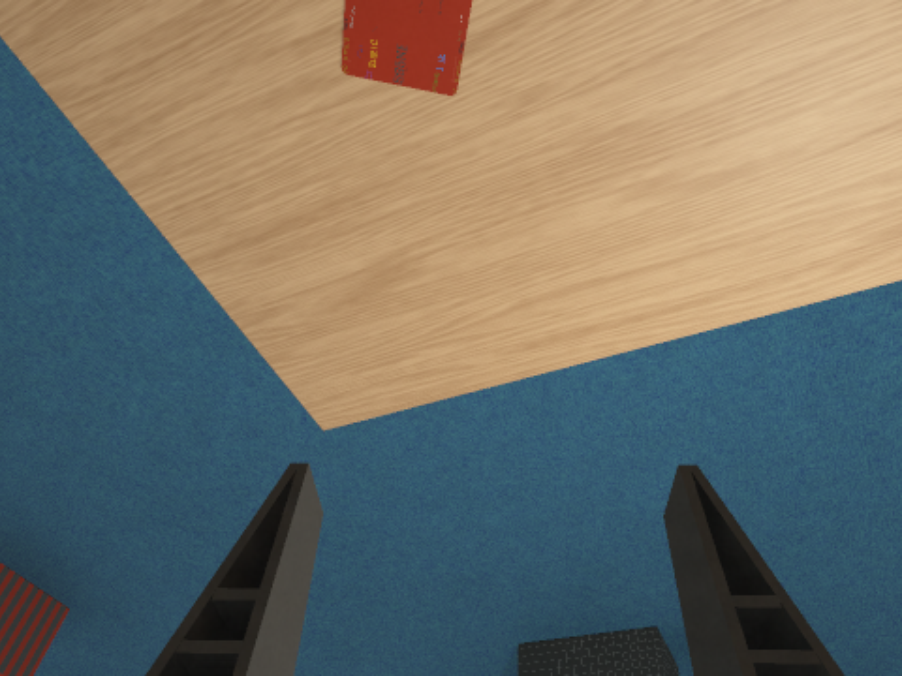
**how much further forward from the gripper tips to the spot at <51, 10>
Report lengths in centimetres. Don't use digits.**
Twenty-five centimetres

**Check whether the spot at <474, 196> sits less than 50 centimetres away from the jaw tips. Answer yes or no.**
Yes

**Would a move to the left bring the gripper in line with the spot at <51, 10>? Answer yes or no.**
Yes

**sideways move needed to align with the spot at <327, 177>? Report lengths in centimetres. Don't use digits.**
Left: eight centimetres

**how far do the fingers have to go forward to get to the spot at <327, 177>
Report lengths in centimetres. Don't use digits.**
Twenty-four centimetres

